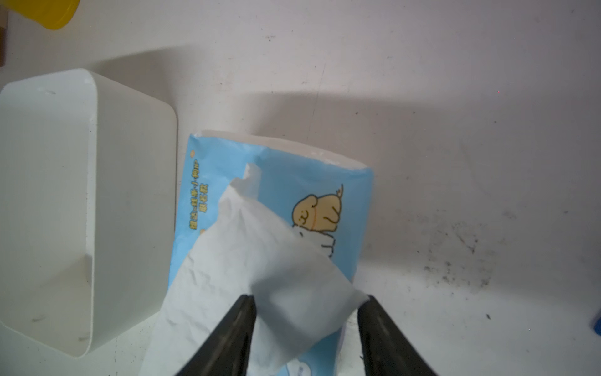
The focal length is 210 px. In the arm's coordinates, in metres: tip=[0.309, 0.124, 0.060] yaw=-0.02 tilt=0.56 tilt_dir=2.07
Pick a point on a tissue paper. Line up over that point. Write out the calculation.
Tissue paper: at (251, 256)
Going straight down, the gripper lands at: (304, 307)
Gap right in the picture ≈ -0.019 m
Gap up in the picture ≈ 0.023 m
Picture right, in the arm's axes = (cos(yaw), sin(yaw)) = (cos(-0.02), sin(-0.02)) = (1.000, -0.020)
Picture up, in the arm's axes = (-sin(yaw), cos(yaw)) = (0.020, 1.000)
Move = gap right × picture right + gap up × picture up = -0.019 × (1.000, -0.020) + 0.023 × (0.020, 1.000) = (-0.019, 0.023) m
Goal = tip + move = (0.309, 0.124) + (-0.019, 0.023) = (0.290, 0.147) m
Length of the move = √((-0.019)² + 0.023²) = 0.030 m
Lined up to begin with (within 0.02 m)? 0.030 ≥ 0.02, so no
